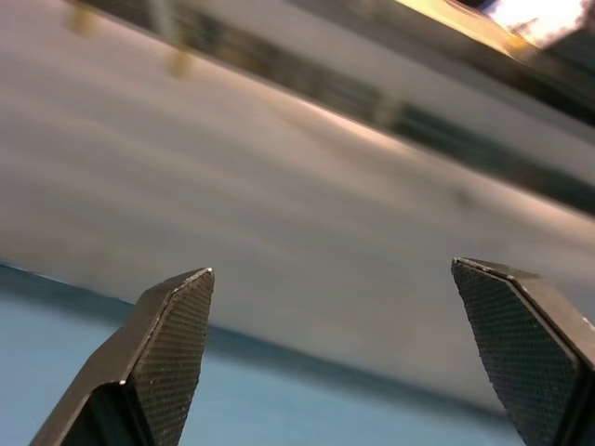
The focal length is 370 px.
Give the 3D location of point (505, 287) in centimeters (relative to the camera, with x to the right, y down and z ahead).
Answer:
(4.5, 1.3, 8.0)

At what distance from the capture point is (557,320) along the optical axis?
6.7 cm

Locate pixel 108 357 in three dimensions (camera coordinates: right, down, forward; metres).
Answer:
(-0.034, 0.023, 0.066)

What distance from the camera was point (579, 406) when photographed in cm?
6.2

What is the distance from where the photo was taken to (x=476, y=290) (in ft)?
0.307

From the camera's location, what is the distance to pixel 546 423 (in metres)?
0.067

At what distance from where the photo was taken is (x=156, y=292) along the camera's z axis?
3.28 inches

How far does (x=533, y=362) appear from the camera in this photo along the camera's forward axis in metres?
0.071

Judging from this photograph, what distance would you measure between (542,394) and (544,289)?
21mm

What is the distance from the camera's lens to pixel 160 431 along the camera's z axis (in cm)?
7.0

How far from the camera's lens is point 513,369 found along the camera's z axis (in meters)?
0.078

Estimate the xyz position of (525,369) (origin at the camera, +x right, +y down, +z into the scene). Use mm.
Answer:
(46, 29, 73)

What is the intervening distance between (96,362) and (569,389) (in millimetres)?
82

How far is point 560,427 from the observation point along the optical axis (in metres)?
0.064
